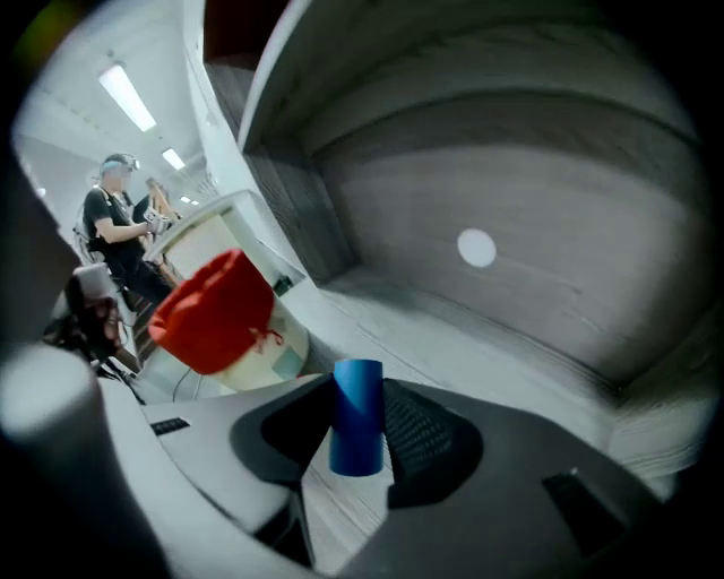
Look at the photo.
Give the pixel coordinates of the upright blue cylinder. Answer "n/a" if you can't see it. [358, 417]
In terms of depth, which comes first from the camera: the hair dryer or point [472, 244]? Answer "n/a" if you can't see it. n/a
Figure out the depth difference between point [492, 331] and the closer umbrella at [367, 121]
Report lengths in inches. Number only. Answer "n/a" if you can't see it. n/a
